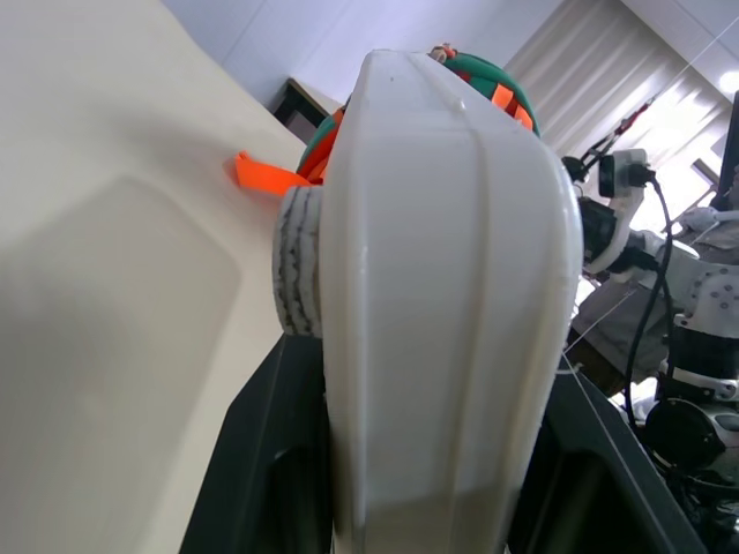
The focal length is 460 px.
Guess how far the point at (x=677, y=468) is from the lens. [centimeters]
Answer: 36.3 cm
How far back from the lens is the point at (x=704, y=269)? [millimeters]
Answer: 374 mm
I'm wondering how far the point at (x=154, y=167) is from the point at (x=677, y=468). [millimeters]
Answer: 473 mm
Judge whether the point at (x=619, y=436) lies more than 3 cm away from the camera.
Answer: yes
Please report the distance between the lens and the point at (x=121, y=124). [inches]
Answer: 13.8 in
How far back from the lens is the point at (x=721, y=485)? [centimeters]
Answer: 35.0 cm
